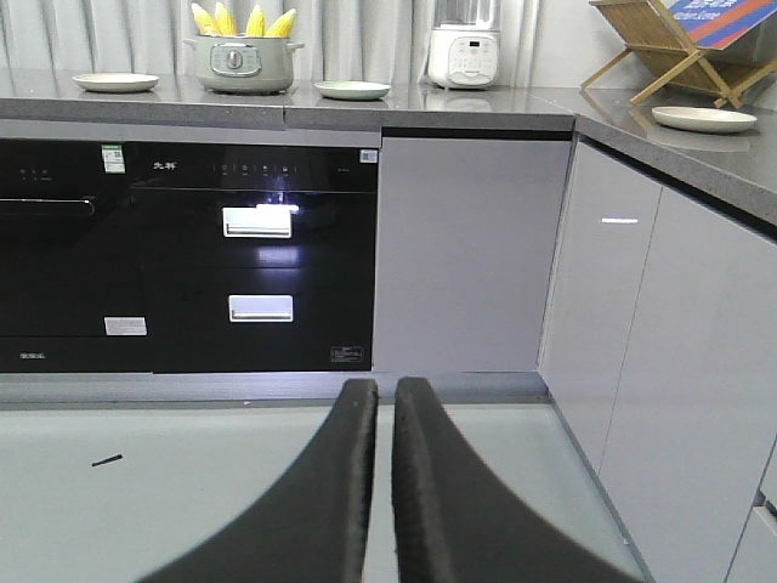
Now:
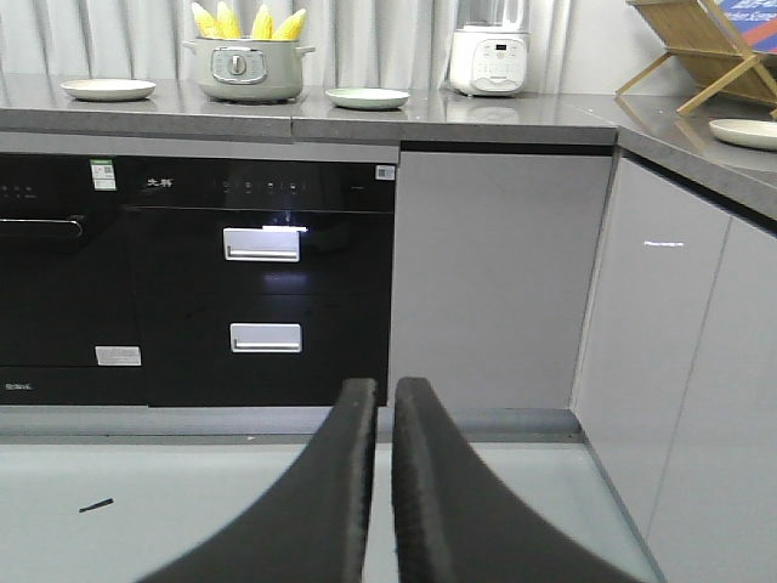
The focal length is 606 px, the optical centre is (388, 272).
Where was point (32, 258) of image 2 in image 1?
[47, 235]
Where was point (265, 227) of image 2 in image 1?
[260, 206]
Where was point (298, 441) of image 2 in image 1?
[289, 405]
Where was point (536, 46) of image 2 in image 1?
[507, 43]
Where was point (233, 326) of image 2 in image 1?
[231, 297]
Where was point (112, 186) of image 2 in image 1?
[121, 169]
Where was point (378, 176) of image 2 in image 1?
[362, 160]
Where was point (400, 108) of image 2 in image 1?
[381, 99]
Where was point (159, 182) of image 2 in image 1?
[164, 166]
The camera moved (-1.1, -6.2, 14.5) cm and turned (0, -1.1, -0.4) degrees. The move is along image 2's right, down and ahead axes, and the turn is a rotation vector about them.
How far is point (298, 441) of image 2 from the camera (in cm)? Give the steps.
In image 1: (289, 405)
Lens distortion: small
With the camera's turn undone = (289, 405) rotated by (0, 1.1, 0.4) degrees = (300, 404)
Disparity in y = 404 - 441 = -37 px
Pixels from centre = 404 - 272 = 132 px
Depth = (focal length · move down - pixels from centre · move ahead) / disparity = (606 · (-6.2) - 132 · 14.5) / (-37) = (-3757.2 - 1914) / (-37) = -5671.2 / (-37) = 153.3 cm
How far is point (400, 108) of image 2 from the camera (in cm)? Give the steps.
In image 1: (381, 99)
Lens distortion: small
With the camera's turn undone = (381, 99) rotated by (0, 1.1, 0.4) degrees = (394, 99)
Disparity in y = 99 - 108 = -9 px, too small to triangulate
Depth by eye ≈ 140.3 cm
